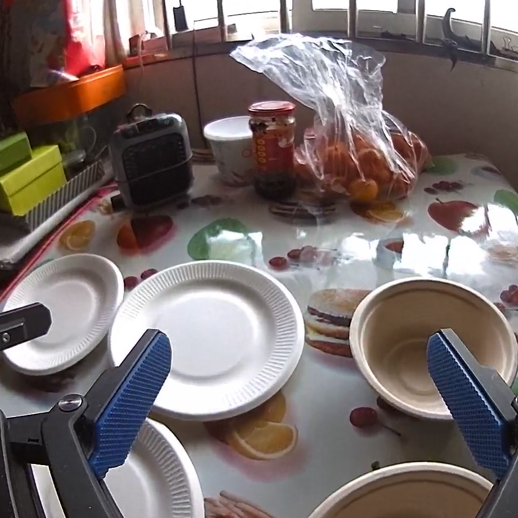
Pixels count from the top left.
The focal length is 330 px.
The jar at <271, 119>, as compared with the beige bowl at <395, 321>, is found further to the left in the image.
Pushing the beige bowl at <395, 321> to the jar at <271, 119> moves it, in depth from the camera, farther
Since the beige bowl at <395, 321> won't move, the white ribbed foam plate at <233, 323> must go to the right in the image to meet it.
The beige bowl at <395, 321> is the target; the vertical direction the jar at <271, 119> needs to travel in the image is down.
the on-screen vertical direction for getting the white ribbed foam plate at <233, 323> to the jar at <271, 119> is up
